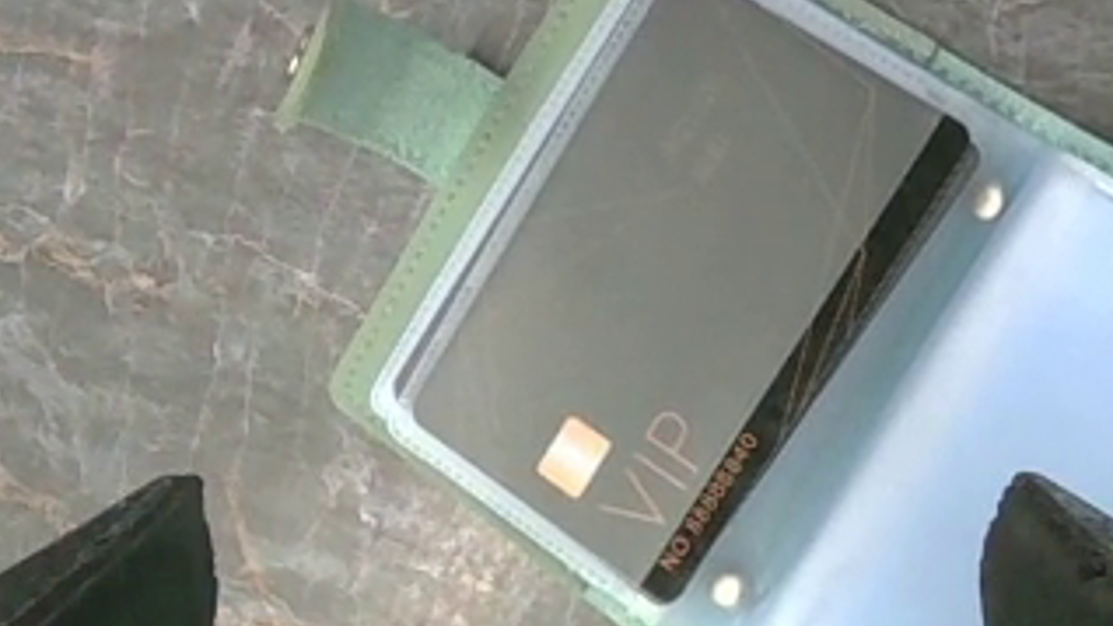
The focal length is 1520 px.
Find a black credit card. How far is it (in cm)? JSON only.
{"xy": [726, 208], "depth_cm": 23.1}
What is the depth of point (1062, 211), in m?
0.216
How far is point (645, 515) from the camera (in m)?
0.235
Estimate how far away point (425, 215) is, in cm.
26.0
